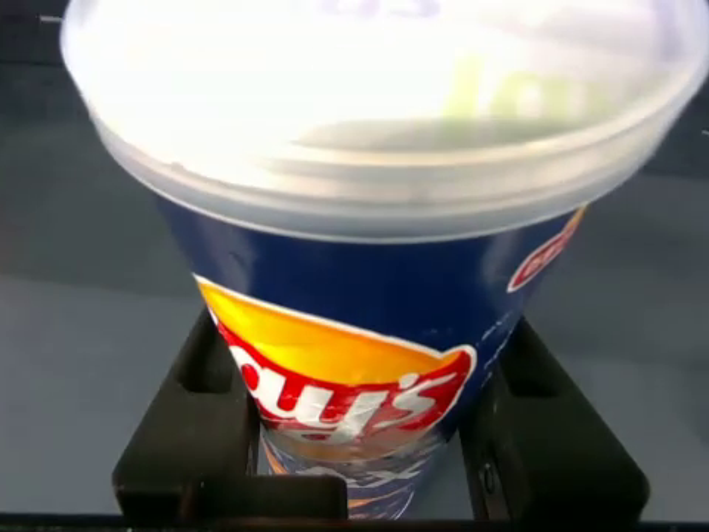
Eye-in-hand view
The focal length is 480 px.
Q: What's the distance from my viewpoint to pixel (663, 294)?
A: I'd say 12.5 inches.
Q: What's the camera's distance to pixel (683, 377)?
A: 11.1 inches, roughly.
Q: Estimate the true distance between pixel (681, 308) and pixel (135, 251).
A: I'd say 13.6 inches.
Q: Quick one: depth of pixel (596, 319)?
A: Roughly 11.9 inches from the viewpoint.
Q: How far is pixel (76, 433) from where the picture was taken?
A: 9.2 inches.
